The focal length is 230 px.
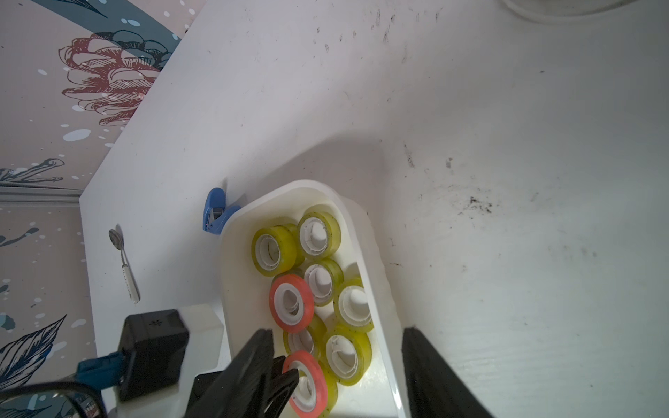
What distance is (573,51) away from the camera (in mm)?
157

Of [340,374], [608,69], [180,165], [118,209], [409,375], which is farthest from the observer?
[118,209]

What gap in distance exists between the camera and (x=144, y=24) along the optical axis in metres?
0.417

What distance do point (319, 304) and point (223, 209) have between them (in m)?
0.200

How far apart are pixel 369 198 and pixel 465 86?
115mm

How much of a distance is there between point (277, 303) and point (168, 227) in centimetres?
30.1

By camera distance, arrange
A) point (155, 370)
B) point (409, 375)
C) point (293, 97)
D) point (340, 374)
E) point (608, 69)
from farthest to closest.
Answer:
point (293, 97), point (340, 374), point (608, 69), point (155, 370), point (409, 375)

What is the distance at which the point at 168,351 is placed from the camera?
0.402 ft

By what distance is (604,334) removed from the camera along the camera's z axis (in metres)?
0.148

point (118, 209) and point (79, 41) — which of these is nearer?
point (79, 41)

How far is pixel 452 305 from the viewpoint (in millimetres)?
190

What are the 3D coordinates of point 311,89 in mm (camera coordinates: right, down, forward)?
(-25, -124, 265)

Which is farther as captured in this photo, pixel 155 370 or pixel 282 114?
pixel 282 114

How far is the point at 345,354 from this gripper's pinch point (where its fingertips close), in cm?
14.8

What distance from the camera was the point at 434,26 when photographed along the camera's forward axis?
20.1 cm

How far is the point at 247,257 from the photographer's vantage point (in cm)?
26.2

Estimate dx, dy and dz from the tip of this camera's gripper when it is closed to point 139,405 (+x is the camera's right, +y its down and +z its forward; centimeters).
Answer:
(-10.3, 4.7, 2.7)

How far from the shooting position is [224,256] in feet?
0.797

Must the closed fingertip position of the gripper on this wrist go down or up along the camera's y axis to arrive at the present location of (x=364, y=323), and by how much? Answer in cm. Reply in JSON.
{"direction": "down", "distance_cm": 4.6}

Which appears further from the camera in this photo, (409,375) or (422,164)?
(422,164)

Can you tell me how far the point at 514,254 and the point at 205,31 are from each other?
49.3 cm

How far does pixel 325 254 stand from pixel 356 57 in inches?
7.40

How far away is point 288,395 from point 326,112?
25.1 cm

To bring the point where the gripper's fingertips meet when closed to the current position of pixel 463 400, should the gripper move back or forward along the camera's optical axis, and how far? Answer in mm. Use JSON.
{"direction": "back", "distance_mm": 35}

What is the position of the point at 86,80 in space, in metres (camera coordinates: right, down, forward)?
(-0.498, -0.235, 0.469)

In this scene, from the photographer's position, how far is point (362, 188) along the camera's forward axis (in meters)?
0.231

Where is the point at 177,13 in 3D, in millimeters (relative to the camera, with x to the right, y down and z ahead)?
(-275, -317, 411)
